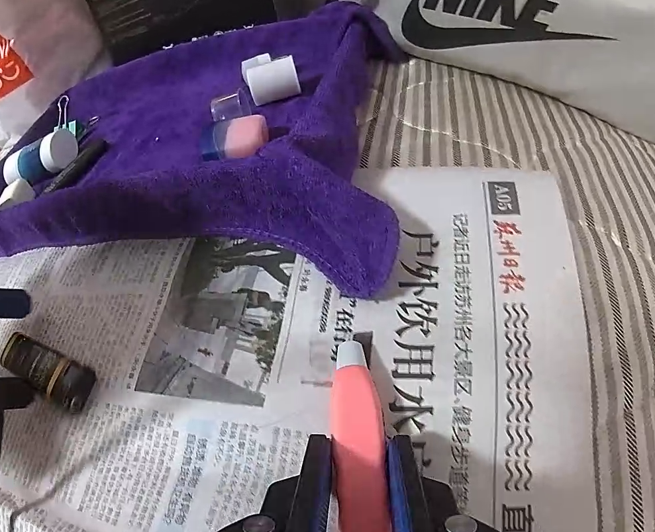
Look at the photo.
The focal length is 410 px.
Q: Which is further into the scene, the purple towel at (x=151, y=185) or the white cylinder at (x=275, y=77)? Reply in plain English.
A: The white cylinder, I'd say.
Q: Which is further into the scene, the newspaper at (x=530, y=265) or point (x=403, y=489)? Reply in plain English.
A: The newspaper at (x=530, y=265), I'd say.
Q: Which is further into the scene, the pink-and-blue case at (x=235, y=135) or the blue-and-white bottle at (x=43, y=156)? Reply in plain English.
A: The blue-and-white bottle, I'd say.
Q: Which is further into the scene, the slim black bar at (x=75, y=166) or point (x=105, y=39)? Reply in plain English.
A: Point (x=105, y=39), I'd say.
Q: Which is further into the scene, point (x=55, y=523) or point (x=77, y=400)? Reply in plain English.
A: Point (x=77, y=400), I'd say.
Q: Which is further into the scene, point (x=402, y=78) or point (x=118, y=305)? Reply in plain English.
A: Point (x=402, y=78), I'd say.
